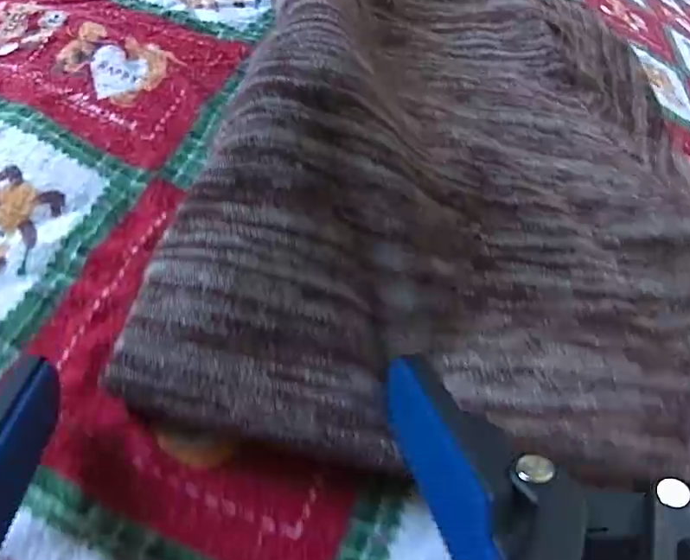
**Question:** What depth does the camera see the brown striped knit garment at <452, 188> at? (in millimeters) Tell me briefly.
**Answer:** The distance between the lens and the brown striped knit garment at <452, 188> is 146 mm.

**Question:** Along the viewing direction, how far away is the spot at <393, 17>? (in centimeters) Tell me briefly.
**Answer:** The depth of the spot at <393, 17> is 20.8 cm.

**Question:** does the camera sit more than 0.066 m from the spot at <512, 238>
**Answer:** yep

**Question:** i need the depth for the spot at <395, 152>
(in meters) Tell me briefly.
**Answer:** The distance from the camera to the spot at <395, 152> is 0.137 m.

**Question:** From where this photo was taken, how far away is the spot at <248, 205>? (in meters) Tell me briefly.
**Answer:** The range from the camera to the spot at <248, 205> is 0.123 m.

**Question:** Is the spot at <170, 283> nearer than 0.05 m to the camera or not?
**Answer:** nope

